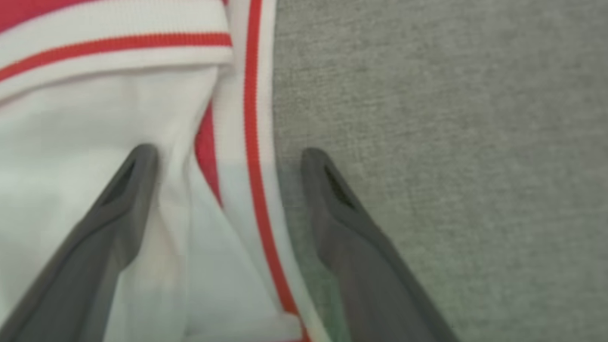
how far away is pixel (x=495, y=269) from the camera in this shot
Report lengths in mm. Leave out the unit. 101
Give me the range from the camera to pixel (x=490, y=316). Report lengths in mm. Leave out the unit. 100
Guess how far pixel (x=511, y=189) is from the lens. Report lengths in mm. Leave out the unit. 102
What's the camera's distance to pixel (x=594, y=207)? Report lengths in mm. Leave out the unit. 103
